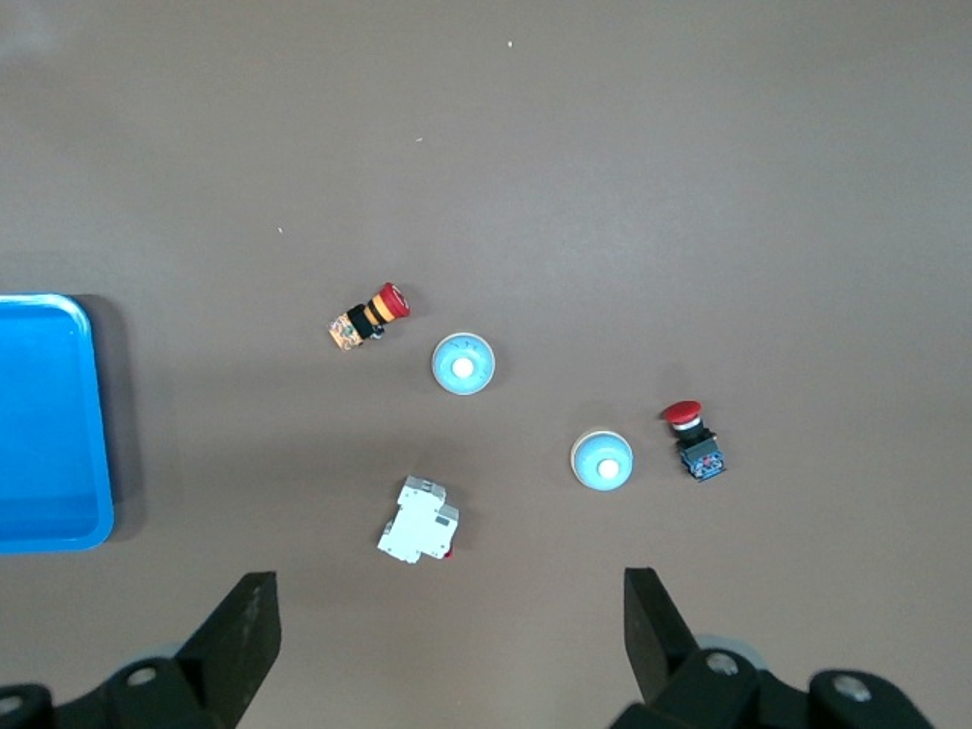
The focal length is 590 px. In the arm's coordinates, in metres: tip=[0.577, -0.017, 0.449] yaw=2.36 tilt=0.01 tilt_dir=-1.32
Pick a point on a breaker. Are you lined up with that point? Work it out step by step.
Breaker: pixel (418, 521)
Going straight down, the gripper lands at: (478, 380)
Gap right in the picture ≈ -0.063 m
Gap up in the picture ≈ -0.143 m
Picture right, in the arm's axes = (cos(yaw), sin(yaw)) = (cos(2.36), sin(2.36)) = (-0.710, 0.704)
Picture up, in the arm's axes = (-sin(yaw), cos(yaw)) = (-0.704, -0.710)
Move = gap right * picture right + gap up * picture up = -0.063 * (-0.710, 0.704) + (-0.143) * (-0.704, -0.710) = (0.145, 0.057) m
Goal = tip + move = (0.577, -0.017) + (0.145, 0.057) = (0.722, 0.040) m
Distance to move = sqrt(0.145^2 + 0.057^2) = 0.156 m
Lined up (within 0.02 m)? 0.156 >= 0.02, so no
